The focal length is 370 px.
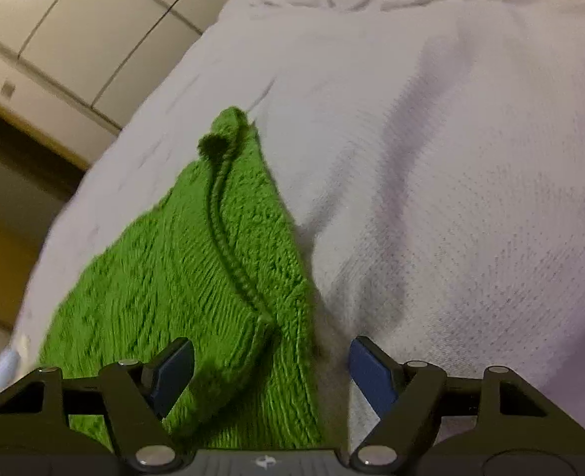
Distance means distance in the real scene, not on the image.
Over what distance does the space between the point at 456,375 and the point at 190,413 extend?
0.12m

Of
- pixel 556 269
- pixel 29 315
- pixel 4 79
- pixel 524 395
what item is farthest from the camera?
pixel 4 79

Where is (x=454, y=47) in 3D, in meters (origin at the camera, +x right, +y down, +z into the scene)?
(0.096, -0.113, 0.185)

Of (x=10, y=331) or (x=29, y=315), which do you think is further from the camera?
(x=10, y=331)

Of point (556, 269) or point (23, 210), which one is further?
point (23, 210)

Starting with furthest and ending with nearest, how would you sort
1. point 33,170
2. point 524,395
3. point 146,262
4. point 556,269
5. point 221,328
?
point 33,170 > point 146,262 > point 221,328 > point 556,269 > point 524,395

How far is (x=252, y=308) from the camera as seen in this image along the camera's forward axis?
0.552 feet

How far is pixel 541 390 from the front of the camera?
8.6cm

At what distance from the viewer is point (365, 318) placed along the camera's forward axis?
144 millimetres

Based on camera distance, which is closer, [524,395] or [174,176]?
[524,395]

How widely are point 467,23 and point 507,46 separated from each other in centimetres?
4.6

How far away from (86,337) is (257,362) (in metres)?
0.20

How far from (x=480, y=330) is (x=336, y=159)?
12.9 cm

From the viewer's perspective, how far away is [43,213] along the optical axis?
277.0 centimetres

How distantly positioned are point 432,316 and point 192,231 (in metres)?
0.16

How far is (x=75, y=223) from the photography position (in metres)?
0.79

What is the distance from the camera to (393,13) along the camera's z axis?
0.27 m

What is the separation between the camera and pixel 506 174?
0.423ft

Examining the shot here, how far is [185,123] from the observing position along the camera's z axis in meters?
0.59

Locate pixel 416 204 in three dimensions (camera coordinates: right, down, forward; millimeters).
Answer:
(53, -15, 154)

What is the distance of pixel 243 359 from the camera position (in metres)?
0.15

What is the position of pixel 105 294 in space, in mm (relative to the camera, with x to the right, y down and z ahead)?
(-158, 46, 286)

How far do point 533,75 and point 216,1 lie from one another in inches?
88.06
